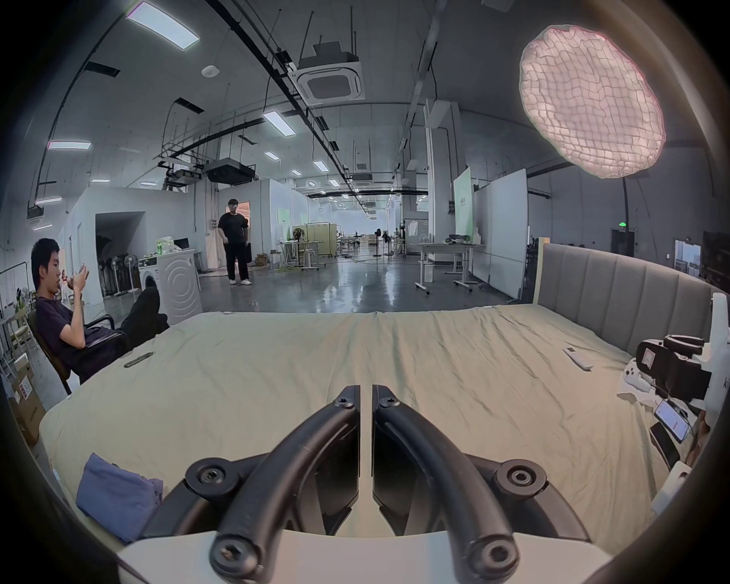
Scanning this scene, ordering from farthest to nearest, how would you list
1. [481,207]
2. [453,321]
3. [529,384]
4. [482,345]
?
[481,207] → [453,321] → [482,345] → [529,384]

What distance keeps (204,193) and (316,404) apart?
7.822 metres

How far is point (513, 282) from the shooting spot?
99.34 inches

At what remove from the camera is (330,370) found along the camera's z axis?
0.568 meters

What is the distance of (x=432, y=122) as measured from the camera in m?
3.650

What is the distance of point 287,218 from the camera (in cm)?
689.3

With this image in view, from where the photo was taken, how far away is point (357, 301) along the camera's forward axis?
298.1 cm

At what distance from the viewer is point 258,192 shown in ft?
19.702

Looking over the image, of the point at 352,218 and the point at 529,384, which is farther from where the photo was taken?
the point at 352,218

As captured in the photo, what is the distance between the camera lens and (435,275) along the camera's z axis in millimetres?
4409

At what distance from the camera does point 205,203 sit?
17.603 feet

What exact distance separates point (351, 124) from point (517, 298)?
6600 mm

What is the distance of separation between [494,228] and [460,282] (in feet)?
3.570

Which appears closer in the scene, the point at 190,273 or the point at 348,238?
the point at 190,273

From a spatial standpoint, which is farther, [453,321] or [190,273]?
[190,273]

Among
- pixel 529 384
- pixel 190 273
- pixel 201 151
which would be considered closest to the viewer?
pixel 529 384

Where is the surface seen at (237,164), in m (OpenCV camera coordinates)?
(-3.831, -3.838, 5.007)

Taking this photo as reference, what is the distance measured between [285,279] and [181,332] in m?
3.876

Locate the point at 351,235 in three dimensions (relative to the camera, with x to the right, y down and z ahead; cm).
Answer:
(-46.0, -186.4, 689.6)

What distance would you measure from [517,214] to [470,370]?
2.760m

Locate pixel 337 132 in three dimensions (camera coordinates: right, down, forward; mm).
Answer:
(-911, -5196, 5735)

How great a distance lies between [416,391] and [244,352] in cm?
55.8

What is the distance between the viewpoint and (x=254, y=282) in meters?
4.366
